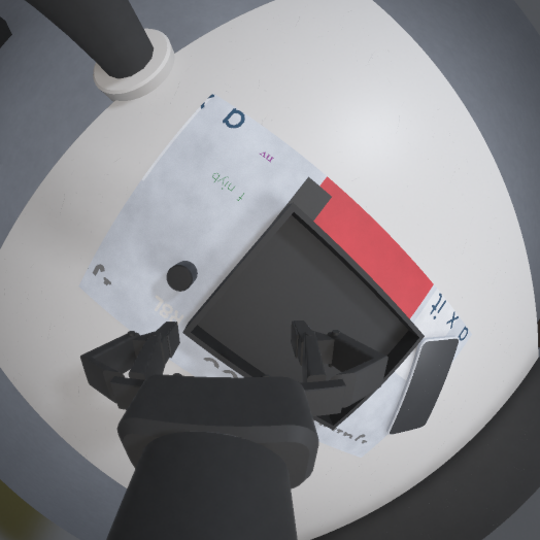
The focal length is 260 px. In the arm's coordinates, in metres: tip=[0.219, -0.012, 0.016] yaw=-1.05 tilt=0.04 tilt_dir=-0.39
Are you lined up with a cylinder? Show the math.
Cylinder: at (181, 275)
Going straight down, the gripper lands at: (236, 298)
Gap right in the image ≈ -0.045 m
Gap up in the image ≈ 0.028 m
Image right, in the arm's axes = (cos(yaw), sin(yaw)) = (cos(-1.05), sin(-1.05)) = (0.498, -0.867)
Image up, in the arm's axes = (-sin(yaw), cos(yaw)) = (0.867, 0.498)
Move = gap right × image right + gap up × image up = -0.045 × (0.498, -0.867) + 0.028 × (0.867, 0.498) = (0.002, 0.053) m
Goal = tip + move = (0.219, -0.012) + (0.002, 0.053) = (0.221, 0.041) m
Length of the move = √(0.002² + 0.053²) = 0.053 m
Lined up (within 0.02 m)? 0.053 ≥ 0.02, so no
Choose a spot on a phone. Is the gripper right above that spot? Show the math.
Phone: at (424, 383)
Going straight down, the gripper lands at: (236, 298)
Gap right in the image ≈ 0.240 m
Gap up in the image ≈ -0.135 m
Image right, in the arm's axes = (cos(yaw), sin(yaw)) = (cos(-1.05), sin(-1.05)) = (0.498, -0.867)
Image up, in the arm's axes = (-sin(yaw), cos(yaw)) = (0.867, 0.498)
Move = gap right × image right + gap up × image up = 0.240 × (0.498, -0.867) + (-0.135) × (0.867, 0.498) = (0.002, -0.275) m
Goal = tip + move = (0.219, -0.012) + (0.002, -0.275) = (0.221, -0.287) m
Length of the move = √(0.002² + (-0.275)²) = 0.275 m
Lined up (within 0.02 m)? 0.275 ≥ 0.02, so no
